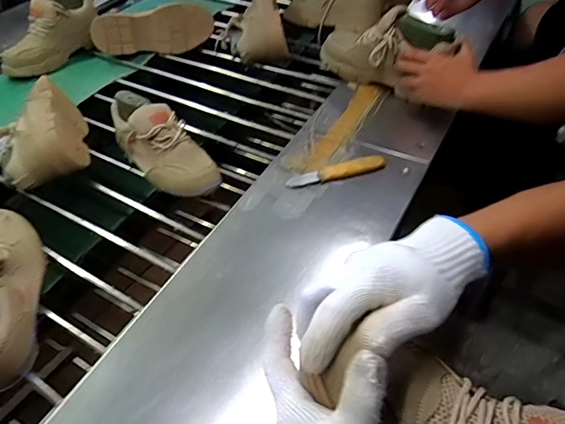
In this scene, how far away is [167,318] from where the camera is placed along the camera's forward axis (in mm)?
511

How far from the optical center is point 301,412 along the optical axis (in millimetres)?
307

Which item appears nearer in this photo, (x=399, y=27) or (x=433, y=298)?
(x=433, y=298)

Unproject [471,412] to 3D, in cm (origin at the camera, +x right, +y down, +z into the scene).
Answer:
(13.8, 14.6, 30.5)

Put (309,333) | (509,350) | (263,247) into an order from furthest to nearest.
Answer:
(509,350)
(263,247)
(309,333)

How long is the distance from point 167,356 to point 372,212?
34.7cm

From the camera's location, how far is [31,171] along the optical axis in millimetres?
703

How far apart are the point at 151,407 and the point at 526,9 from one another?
51.58 inches

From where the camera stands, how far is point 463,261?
1.133 ft

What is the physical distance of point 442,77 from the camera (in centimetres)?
68.2

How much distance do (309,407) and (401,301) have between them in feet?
0.342

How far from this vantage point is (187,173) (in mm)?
683

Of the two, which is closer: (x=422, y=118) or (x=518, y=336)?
(x=422, y=118)

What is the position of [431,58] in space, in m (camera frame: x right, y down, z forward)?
(0.253, -0.260, 0.710)

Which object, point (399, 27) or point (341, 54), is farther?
point (341, 54)

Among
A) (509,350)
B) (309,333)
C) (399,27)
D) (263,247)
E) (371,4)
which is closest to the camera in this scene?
(309,333)

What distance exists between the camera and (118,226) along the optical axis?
1020 millimetres

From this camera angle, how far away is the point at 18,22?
120.6 centimetres

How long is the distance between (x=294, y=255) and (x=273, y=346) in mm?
244

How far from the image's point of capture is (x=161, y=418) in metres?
0.447

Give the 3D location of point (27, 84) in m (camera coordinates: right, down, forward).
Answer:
(-0.618, -0.309, 1.015)

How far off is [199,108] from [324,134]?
0.320m

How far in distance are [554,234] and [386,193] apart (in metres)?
0.288
